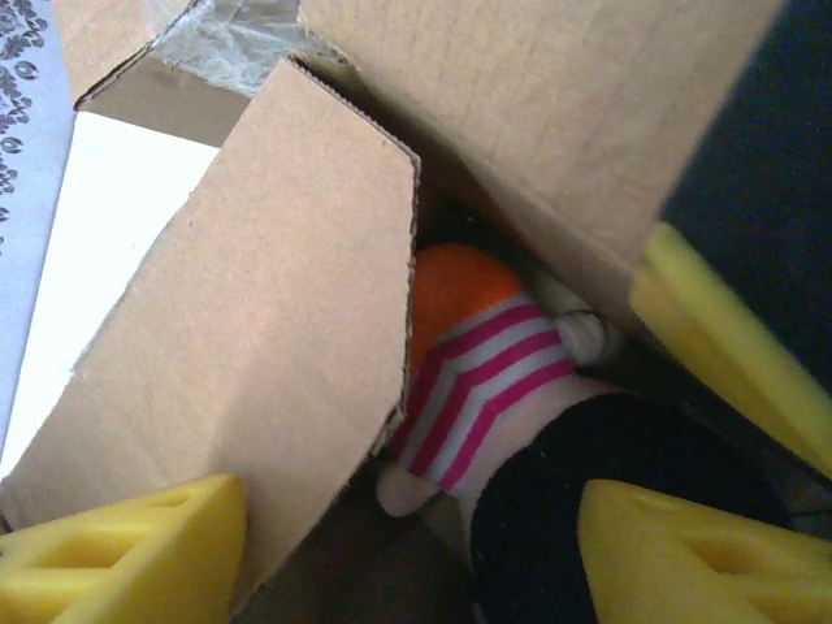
The side of the gripper that the box at pixel (247, 358) is on is the left.
In this image, the depth of the box at pixel (247, 358) is roughly 3.8 inches.
